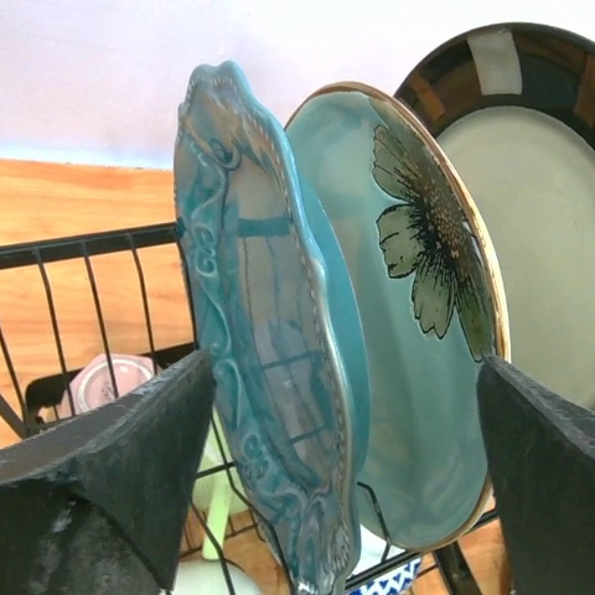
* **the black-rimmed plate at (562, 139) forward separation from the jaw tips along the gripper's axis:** 11 cm
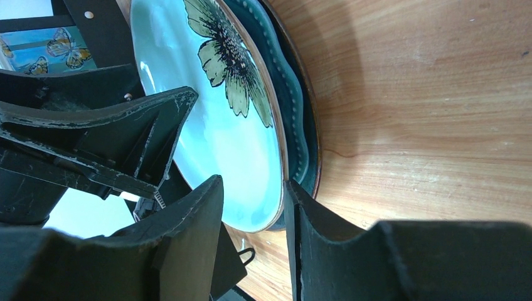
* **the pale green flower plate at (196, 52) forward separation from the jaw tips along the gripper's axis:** 10 cm
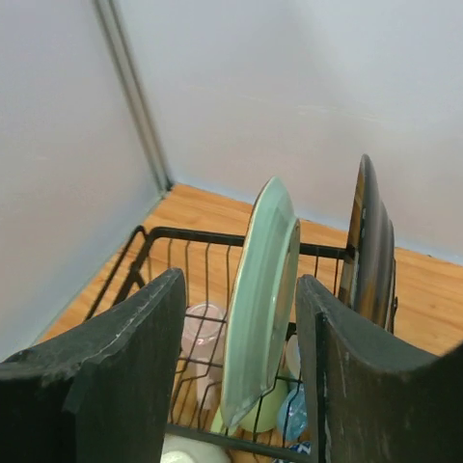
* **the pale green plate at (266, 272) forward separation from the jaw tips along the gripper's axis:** 7 cm
